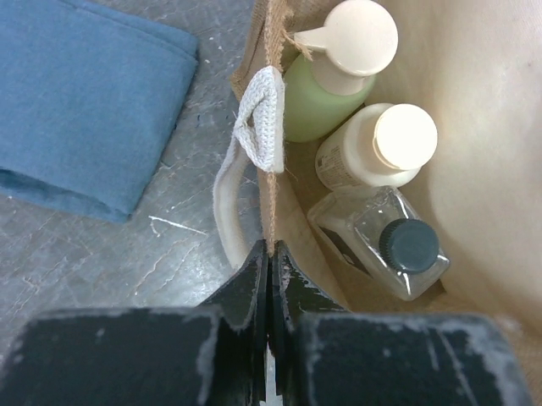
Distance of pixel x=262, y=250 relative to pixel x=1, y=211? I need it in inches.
15 inches
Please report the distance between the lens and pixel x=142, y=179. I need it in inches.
14 inches
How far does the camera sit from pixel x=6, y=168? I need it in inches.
13 inches
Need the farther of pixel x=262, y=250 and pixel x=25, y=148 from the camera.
Pixel x=25, y=148
